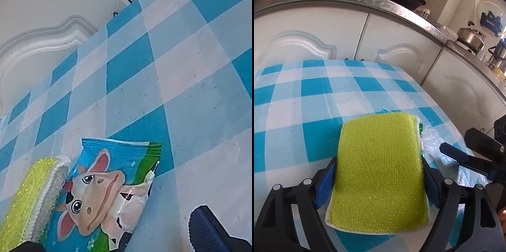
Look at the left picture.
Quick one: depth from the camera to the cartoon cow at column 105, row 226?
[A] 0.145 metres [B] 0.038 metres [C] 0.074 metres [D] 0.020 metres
A
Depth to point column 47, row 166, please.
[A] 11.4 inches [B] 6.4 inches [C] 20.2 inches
B
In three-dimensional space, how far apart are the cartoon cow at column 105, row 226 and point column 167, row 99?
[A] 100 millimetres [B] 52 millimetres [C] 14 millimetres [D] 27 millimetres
A
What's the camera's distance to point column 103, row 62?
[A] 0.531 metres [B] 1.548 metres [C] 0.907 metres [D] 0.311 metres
D
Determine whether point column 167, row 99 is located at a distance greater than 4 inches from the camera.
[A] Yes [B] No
A
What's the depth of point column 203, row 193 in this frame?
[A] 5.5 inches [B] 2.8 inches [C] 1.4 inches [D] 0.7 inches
A
